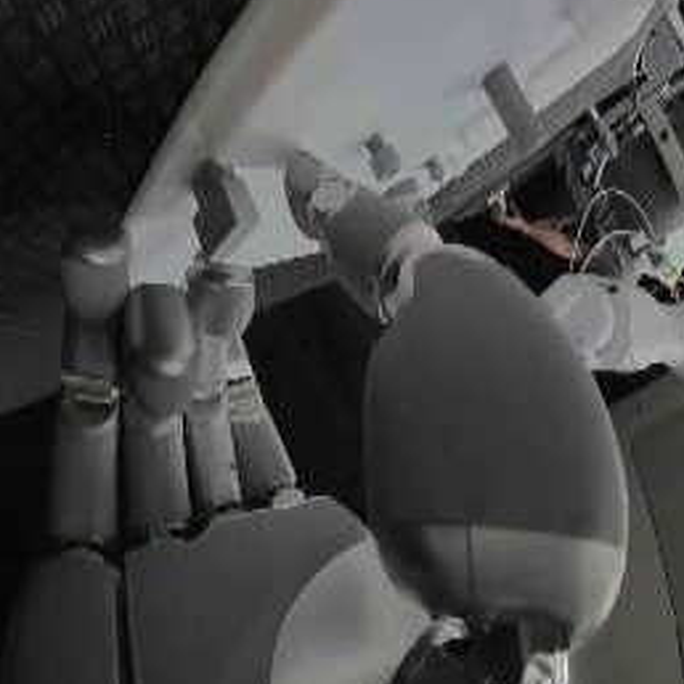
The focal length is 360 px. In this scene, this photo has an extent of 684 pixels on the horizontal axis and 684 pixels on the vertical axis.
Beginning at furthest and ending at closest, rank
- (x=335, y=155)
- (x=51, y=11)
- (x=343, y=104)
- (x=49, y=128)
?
(x=335, y=155) → (x=343, y=104) → (x=49, y=128) → (x=51, y=11)

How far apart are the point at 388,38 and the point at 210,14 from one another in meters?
0.049

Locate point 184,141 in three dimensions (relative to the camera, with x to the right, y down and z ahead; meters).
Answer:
(-0.048, -0.049, 0.096)

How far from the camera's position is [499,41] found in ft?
0.398

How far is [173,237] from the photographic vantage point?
148 millimetres

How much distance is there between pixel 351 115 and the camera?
0.114 m

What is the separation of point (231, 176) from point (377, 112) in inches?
2.29

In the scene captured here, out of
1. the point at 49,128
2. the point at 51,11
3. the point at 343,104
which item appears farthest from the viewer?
the point at 343,104

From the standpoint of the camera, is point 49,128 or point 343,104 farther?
point 343,104

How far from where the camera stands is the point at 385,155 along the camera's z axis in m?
0.138

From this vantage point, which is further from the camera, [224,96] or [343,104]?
[343,104]

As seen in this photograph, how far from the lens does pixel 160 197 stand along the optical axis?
4.50 inches

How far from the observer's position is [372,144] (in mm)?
139

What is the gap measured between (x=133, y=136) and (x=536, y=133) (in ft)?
0.545

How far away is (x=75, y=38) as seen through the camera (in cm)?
5.1

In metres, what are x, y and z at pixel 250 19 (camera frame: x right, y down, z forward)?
(-0.022, -0.065, 0.073)

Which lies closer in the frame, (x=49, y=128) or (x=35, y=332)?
(x=49, y=128)

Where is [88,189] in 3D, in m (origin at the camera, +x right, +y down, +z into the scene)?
(-0.082, -0.038, 0.092)

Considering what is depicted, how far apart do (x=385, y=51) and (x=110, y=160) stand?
0.089 metres

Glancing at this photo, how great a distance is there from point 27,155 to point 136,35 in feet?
0.132

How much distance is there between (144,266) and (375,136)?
11.9 centimetres

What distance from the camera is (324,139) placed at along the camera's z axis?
119 mm

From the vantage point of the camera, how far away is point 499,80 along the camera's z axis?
0.466 ft
